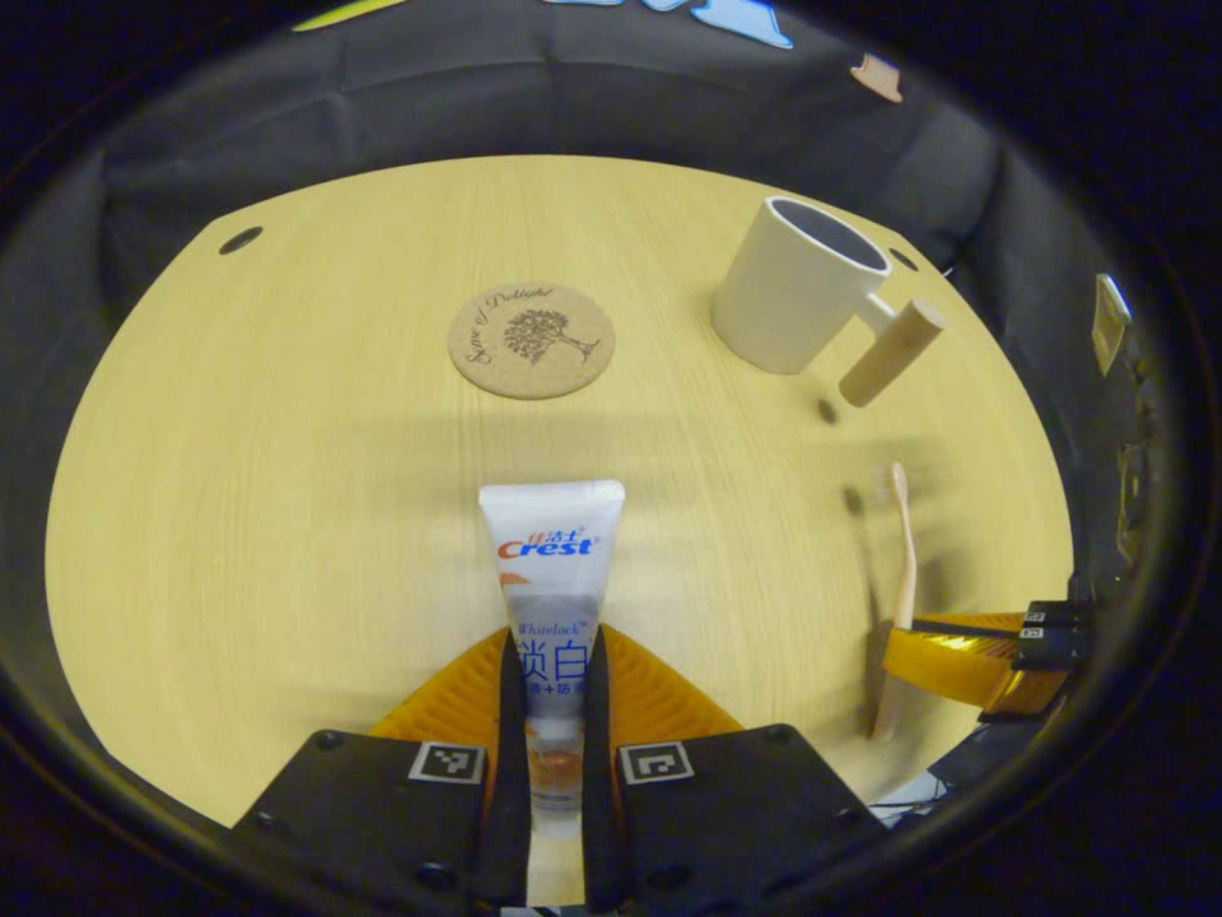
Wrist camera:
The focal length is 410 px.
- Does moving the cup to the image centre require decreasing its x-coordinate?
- Yes
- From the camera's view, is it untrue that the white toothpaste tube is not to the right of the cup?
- No
